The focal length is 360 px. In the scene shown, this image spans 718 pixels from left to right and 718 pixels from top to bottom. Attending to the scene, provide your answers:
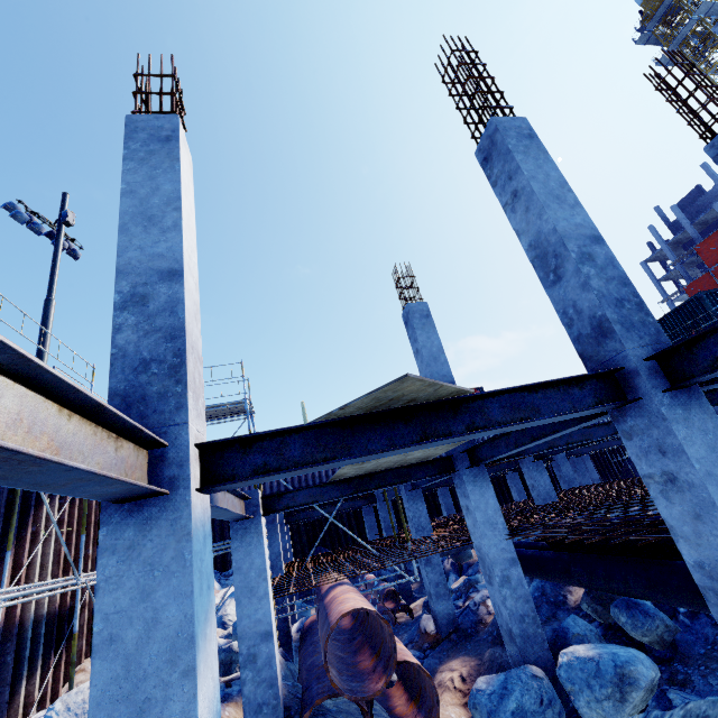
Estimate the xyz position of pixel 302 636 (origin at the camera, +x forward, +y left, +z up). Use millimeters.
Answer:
(10594, 1672, -8194)

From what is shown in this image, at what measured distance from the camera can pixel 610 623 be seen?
7.98 meters

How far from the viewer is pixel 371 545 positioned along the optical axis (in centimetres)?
1309

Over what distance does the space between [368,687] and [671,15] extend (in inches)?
2595

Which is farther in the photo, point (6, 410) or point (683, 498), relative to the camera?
point (683, 498)

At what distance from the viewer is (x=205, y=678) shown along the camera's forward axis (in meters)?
2.42

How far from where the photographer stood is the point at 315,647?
8602 mm

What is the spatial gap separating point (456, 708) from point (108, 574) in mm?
9155

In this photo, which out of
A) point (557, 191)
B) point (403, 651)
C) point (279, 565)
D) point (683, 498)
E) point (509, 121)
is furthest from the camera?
point (279, 565)

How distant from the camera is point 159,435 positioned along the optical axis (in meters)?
2.83

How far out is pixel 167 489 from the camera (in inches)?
105

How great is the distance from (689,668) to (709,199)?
72364mm

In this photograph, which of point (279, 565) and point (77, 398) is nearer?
point (77, 398)

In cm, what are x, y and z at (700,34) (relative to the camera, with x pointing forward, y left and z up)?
(3928, -3738, 3554)

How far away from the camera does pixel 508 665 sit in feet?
26.2

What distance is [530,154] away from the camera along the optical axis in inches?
203

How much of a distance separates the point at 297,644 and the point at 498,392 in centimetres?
1359

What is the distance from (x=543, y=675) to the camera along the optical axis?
644cm

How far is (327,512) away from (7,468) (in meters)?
16.8

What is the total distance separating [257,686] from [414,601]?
11.4 metres

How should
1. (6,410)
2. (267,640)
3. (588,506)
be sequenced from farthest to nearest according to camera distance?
(588,506), (267,640), (6,410)

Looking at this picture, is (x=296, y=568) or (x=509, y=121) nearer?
(x=509, y=121)

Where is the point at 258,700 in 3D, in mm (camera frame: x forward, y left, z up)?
(5977, 1672, -5687)
